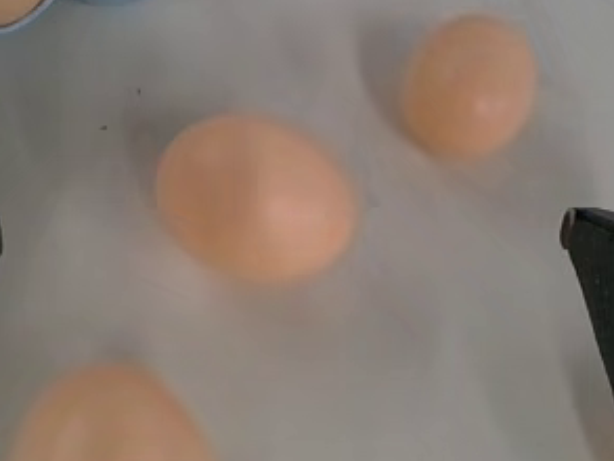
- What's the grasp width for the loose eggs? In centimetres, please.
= 4
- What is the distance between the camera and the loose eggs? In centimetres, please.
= 17
